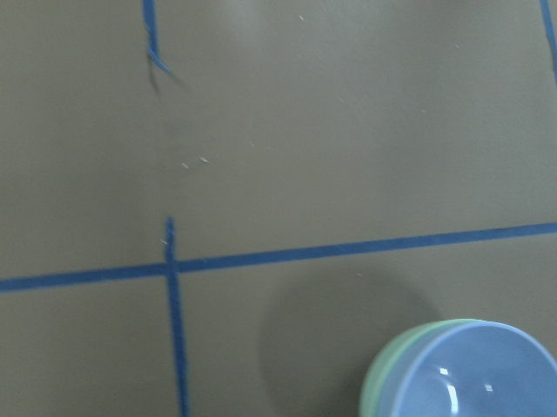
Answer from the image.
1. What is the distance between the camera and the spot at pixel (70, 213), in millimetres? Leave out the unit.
313
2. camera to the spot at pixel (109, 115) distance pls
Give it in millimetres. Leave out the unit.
326
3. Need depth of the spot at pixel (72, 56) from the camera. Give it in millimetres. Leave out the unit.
326
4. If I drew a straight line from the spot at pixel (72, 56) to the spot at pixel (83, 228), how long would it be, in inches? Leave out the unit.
5.5
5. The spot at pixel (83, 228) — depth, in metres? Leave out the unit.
0.314
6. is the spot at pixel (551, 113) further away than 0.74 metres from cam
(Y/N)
N
